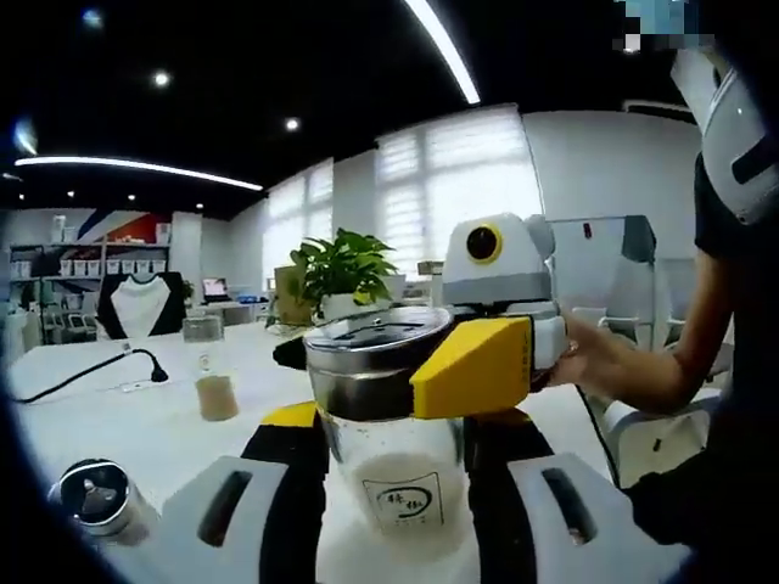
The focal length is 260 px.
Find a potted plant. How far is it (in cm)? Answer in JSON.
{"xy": [342, 285], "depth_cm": 85.4}
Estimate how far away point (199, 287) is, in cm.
378.9
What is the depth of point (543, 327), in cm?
8.5
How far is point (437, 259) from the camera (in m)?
2.455
